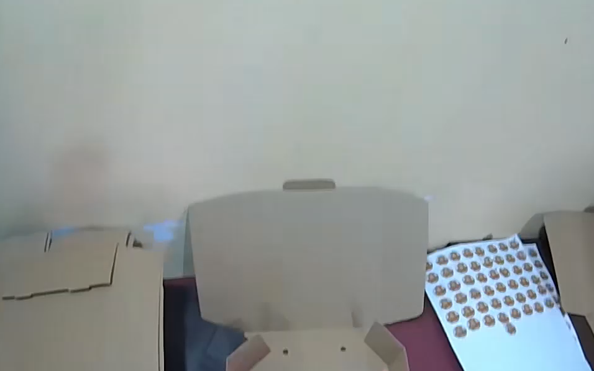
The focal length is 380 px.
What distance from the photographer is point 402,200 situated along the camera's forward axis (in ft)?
2.531

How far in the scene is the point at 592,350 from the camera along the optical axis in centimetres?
64.1

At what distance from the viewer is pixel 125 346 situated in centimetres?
55.1

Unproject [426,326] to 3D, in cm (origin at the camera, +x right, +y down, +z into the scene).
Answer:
(28.1, 30.6, 75.9)

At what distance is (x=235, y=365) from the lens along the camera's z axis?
63.8 centimetres

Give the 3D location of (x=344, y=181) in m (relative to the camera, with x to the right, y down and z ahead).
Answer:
(0.096, -0.008, 0.768)

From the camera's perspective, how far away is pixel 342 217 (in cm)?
77.7

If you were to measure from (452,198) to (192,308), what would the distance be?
66.1cm

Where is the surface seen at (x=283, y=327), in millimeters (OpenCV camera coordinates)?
(-33, 294, 763)

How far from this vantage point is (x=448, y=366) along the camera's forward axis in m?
0.678

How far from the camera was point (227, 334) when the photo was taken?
0.750 meters

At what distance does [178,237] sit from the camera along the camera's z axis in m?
0.818

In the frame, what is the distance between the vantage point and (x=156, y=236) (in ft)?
2.653

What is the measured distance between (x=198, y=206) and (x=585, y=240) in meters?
0.994
